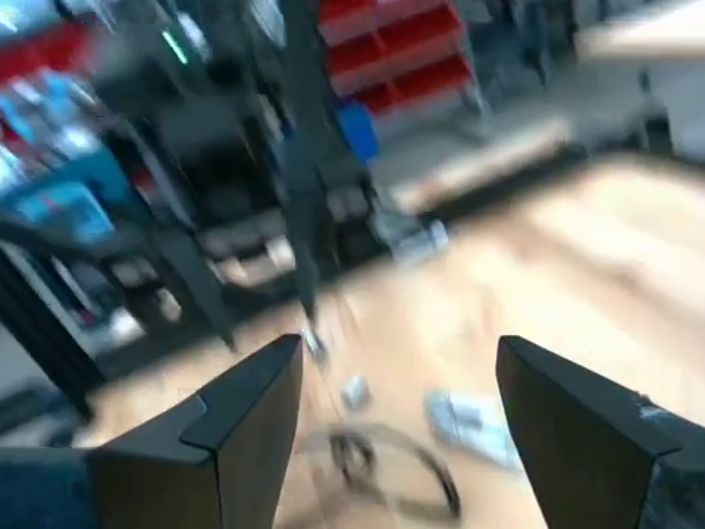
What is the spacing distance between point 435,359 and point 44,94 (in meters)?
2.312

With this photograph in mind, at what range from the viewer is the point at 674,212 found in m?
0.478

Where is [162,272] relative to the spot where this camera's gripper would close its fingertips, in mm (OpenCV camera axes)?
(-133, -14, 195)

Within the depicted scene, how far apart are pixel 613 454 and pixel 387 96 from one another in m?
3.742

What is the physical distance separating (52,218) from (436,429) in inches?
88.89

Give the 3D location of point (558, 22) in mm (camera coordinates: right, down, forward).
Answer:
(1646, -1927, 3748)

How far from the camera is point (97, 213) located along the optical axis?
2136 millimetres

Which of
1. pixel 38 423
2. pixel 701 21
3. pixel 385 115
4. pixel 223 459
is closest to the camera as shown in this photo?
pixel 223 459

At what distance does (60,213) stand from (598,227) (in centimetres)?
222.9

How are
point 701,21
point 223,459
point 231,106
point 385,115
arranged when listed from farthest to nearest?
point 385,115 → point 701,21 → point 231,106 → point 223,459

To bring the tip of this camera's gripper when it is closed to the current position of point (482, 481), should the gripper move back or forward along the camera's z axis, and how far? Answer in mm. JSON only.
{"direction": "forward", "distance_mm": 197}

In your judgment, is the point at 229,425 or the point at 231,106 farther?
the point at 231,106

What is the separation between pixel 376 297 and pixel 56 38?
377.0 centimetres

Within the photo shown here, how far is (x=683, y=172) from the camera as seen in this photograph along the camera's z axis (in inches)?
21.01

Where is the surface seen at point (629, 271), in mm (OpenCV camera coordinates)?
(252, 6, 426)

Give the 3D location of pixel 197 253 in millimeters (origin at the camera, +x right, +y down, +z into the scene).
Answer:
(-93, -7, 286)

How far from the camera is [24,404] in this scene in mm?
551

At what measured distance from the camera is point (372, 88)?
11.615 feet

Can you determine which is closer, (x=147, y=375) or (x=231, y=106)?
(x=231, y=106)

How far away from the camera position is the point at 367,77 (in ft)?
11.441

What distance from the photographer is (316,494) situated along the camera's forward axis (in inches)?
13.36

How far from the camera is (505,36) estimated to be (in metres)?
3.823

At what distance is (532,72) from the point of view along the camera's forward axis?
387.3 cm

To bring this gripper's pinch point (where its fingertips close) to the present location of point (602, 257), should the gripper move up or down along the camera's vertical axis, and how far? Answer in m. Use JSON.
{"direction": "up", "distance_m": 0.025}

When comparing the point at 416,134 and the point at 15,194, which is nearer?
the point at 15,194

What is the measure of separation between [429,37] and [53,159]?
8.492 feet

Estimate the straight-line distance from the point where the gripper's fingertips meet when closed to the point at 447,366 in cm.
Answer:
30.9
